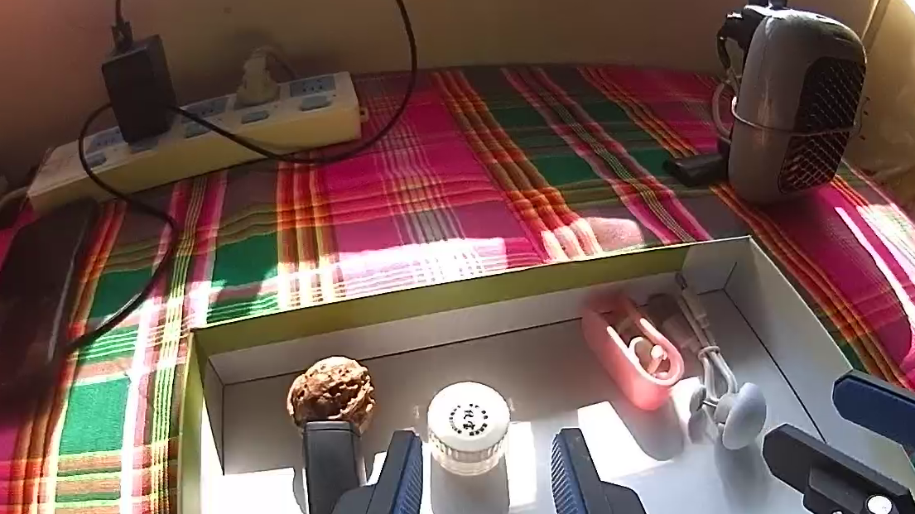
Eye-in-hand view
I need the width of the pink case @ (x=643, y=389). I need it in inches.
about 1.0 in
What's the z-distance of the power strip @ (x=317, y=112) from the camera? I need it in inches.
about 11.9 in
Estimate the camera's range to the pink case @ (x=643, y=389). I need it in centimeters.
about 18.6 cm
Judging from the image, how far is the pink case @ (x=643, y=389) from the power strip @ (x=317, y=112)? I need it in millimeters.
about 260 mm
